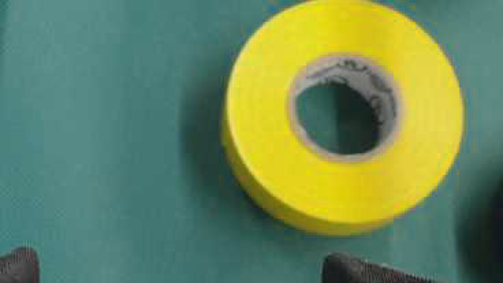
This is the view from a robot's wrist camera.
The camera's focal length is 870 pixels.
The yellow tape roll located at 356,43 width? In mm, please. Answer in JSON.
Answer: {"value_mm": 77}
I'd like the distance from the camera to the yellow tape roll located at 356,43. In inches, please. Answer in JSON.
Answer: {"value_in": 10.8}
